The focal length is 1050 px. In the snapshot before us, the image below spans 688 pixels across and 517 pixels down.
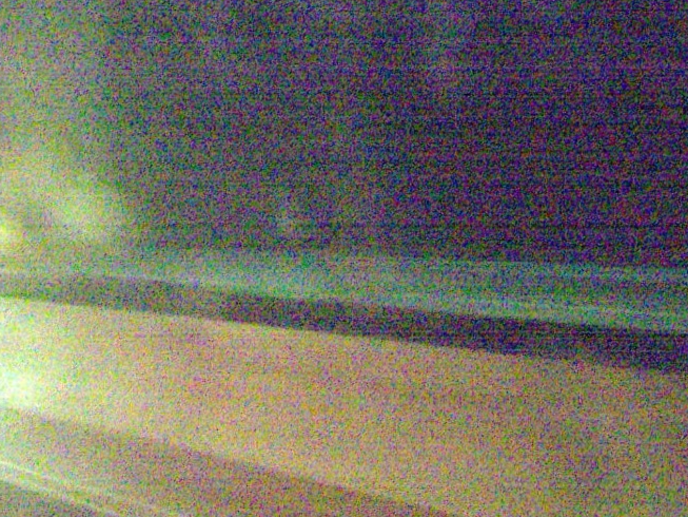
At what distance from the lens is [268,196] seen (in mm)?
2675

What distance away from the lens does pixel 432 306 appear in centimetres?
624

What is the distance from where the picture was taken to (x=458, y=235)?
195ft

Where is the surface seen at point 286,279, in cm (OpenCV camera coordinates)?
(-33, 11, 630)

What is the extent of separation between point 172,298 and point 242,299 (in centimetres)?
47

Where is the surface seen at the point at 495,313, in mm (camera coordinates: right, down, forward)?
(816, 281, 5590)

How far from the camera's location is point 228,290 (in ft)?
22.4

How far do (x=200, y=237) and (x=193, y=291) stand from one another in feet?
217

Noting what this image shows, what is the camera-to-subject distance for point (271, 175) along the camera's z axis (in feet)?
8.56

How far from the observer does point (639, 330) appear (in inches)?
209

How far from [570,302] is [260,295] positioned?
2.38 metres

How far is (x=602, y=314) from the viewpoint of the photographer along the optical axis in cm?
556

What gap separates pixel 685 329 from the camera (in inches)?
206

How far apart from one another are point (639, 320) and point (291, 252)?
268 cm

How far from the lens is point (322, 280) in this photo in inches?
271

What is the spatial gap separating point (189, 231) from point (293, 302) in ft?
223

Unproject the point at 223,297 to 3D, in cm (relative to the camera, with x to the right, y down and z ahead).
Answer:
(-73, 22, 659)
